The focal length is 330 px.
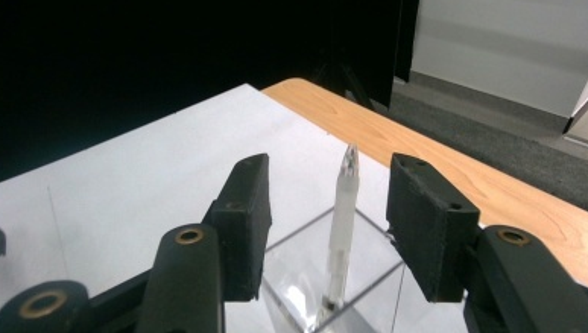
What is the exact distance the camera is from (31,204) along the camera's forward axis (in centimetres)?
35.6

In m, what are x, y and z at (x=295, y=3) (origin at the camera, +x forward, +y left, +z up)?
(1.088, -0.006, 0.541)

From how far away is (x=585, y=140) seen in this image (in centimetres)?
125.4

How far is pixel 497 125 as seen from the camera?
4.610ft

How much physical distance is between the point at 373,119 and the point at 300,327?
362 mm

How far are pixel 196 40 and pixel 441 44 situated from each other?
3.897 feet

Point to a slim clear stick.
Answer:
(341,231)

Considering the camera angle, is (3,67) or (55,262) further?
(3,67)

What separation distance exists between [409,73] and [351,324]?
180.7 centimetres

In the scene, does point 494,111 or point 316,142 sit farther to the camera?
point 494,111

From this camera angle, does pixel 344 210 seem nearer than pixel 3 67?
Yes

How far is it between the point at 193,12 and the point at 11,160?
530 mm

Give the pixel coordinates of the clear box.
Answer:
(359, 300)

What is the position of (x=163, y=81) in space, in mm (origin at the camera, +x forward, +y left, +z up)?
(858, 339, 221)

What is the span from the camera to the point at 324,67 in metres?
1.337

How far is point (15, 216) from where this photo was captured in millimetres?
343

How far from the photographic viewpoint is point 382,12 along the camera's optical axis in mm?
1161

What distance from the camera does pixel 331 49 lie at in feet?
4.321

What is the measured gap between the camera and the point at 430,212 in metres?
0.078
